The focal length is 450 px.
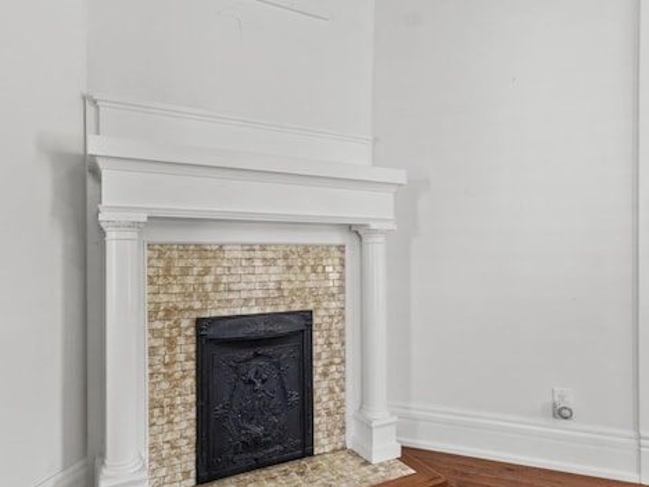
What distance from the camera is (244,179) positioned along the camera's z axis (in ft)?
6.65

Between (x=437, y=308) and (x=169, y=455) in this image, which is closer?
(x=169, y=455)

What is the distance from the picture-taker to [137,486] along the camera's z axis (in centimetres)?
176

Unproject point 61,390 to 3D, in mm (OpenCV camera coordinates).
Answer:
(-1105, 617, 1798)

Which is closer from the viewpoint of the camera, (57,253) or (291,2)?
(57,253)

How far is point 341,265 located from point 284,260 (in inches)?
14.0

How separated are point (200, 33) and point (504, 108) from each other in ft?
5.58

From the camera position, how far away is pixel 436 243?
8.83ft

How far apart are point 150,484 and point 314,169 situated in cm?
163

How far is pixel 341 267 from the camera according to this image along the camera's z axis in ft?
8.31

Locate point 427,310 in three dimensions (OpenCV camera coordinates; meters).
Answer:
(0.60, 0.39, 2.70)

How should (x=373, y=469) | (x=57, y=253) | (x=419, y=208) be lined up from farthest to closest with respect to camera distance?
1. (x=419, y=208)
2. (x=373, y=469)
3. (x=57, y=253)

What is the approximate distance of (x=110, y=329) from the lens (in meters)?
1.74

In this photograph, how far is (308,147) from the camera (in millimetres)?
2482

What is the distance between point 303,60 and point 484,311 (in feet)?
5.75

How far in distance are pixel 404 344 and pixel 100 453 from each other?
170 cm

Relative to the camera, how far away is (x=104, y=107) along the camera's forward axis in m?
1.94

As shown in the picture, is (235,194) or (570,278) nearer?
(235,194)

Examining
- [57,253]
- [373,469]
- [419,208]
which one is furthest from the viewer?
[419,208]

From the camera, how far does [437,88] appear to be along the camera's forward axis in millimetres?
2695

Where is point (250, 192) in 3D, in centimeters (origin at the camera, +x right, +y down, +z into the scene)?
(-35, -24, 205)

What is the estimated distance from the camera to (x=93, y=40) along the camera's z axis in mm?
1957

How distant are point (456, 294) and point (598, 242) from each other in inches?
29.7
